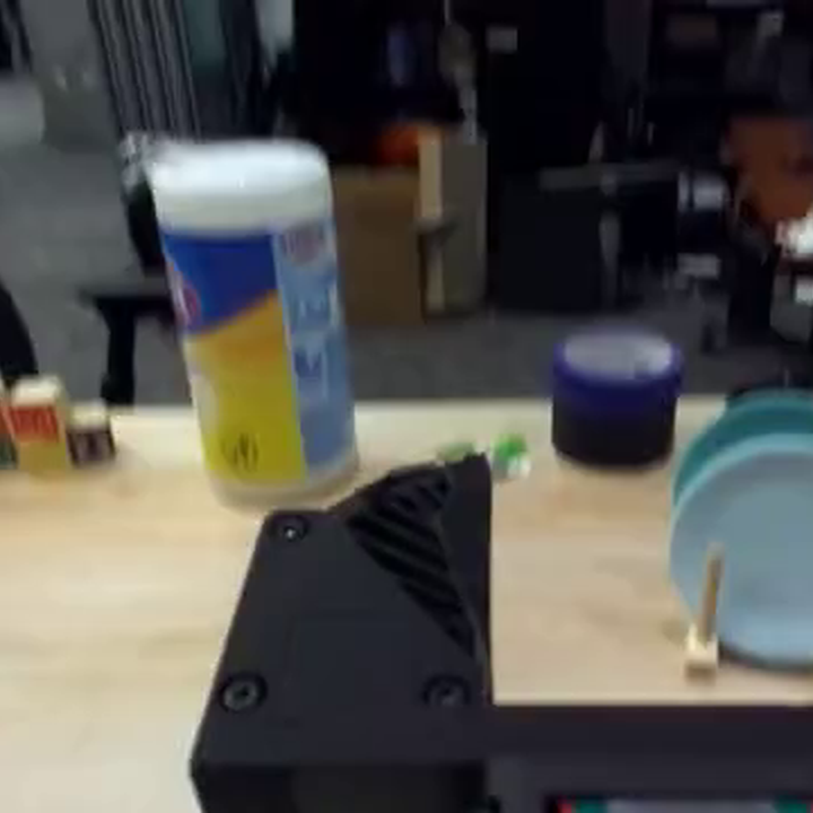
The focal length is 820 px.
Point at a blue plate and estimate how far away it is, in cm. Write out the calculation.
Location: (773, 504)
Endpoints: (750, 438), (811, 665)
Apparent size = √((811 - 750)² + (665 - 438)²) = 235 px
Real size ≈ 12.4 cm
Distance = focal length · real size / apparent size = 820 · 12.4 / 235 = 43.3 cm
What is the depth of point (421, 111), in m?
3.724
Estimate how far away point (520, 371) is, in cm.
289.8
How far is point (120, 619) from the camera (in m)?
0.471
